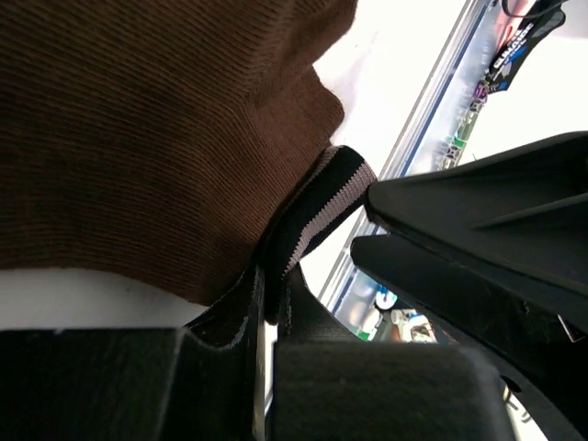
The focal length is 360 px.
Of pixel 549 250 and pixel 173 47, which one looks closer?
pixel 173 47

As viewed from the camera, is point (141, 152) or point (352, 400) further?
point (141, 152)

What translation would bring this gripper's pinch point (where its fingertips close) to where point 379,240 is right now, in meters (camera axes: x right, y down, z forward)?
(0.044, -0.010, 0.007)

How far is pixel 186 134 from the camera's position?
3.28 inches

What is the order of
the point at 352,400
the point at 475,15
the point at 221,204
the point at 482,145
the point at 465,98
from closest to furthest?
the point at 352,400, the point at 221,204, the point at 475,15, the point at 465,98, the point at 482,145

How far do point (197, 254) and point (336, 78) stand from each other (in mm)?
94

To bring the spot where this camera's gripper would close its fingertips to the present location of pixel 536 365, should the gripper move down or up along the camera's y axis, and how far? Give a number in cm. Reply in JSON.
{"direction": "down", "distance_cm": 3.4}

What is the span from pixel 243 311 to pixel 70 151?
0.051 meters

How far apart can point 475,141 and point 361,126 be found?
2.959ft

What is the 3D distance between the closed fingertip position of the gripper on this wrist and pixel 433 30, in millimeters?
211

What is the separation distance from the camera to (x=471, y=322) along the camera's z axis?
0.137m

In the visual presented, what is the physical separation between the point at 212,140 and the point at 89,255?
39 millimetres

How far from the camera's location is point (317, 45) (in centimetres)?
11.2

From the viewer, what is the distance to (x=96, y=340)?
0.034m

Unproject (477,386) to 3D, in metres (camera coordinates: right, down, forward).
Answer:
(0.016, 0.014, 0.031)

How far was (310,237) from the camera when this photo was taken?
0.448ft

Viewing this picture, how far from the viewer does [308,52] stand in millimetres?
110

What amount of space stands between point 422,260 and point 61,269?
5.08 inches

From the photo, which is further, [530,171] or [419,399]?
[530,171]

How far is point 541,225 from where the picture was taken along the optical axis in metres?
0.111

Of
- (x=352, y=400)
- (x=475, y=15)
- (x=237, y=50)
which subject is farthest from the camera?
(x=475, y=15)

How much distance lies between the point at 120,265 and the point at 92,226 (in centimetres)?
1.3

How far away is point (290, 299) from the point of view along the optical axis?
0.098m

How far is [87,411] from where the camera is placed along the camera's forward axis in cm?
3.0

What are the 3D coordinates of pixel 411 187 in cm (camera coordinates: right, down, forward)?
(4.1, -1.2, 12.4)

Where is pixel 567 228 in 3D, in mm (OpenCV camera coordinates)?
(85, 2, 111)

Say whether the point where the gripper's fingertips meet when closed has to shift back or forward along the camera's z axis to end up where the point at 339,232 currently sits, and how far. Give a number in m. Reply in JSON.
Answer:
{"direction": "forward", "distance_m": 0.116}
